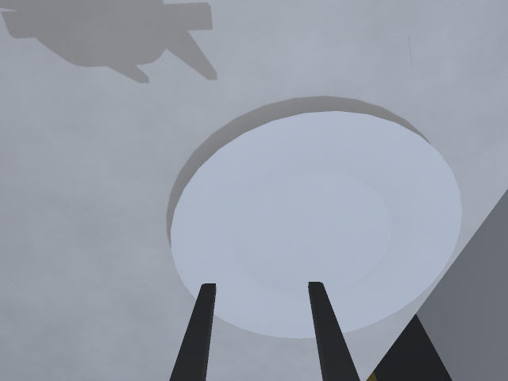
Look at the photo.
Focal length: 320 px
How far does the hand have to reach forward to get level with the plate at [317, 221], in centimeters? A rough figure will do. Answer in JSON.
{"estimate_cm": 14}
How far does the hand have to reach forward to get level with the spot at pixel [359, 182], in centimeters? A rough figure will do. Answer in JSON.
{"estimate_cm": 14}
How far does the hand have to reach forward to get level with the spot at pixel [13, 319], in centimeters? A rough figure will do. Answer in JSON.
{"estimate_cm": 13}
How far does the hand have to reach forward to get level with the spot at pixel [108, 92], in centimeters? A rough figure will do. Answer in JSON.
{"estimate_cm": 14}
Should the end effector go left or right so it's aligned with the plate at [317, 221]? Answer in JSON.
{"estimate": "right"}
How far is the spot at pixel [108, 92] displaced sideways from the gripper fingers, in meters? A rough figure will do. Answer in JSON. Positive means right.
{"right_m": -0.11}
